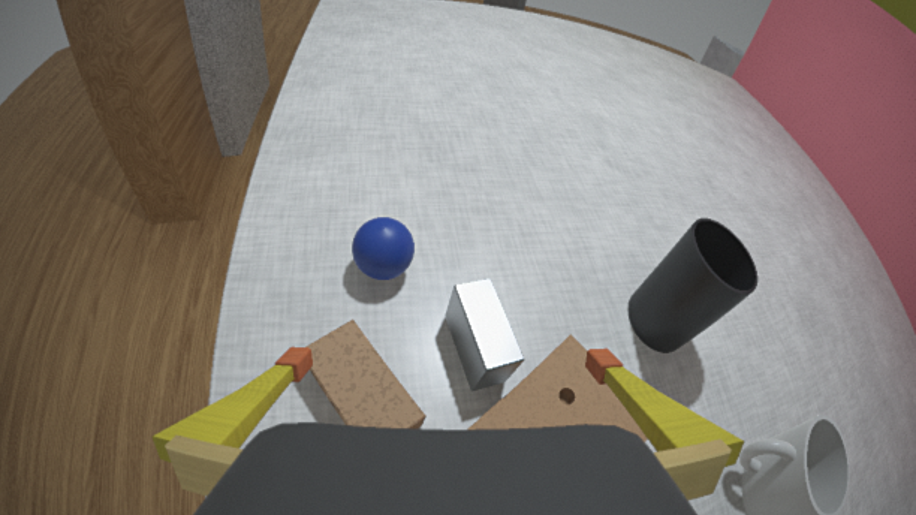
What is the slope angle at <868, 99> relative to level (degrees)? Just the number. 90
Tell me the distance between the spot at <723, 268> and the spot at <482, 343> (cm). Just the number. 18.6
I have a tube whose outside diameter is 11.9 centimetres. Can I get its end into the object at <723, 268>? Nope.
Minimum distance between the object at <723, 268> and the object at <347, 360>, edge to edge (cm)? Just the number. 16.5
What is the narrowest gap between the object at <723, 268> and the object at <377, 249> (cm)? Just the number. 16.1
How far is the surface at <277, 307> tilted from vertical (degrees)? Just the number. 90
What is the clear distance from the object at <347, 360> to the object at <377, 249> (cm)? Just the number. 3.5
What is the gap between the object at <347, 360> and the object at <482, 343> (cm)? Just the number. 3.5
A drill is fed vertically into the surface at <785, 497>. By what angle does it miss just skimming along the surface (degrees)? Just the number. 1
